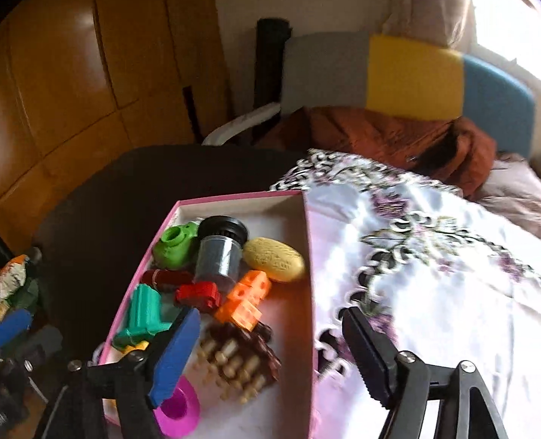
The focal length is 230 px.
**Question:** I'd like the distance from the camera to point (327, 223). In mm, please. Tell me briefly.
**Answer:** Its depth is about 297 mm.

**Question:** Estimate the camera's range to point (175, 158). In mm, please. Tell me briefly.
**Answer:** That's 554 mm.

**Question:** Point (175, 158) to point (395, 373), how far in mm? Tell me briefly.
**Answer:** Straight line: 611 mm.

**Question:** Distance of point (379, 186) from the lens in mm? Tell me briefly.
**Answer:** Point (379, 186) sits about 358 mm away.

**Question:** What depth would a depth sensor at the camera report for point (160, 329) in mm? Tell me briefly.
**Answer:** Estimated at 164 mm.

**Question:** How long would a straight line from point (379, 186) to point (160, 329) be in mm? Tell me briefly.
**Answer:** approx 369 mm

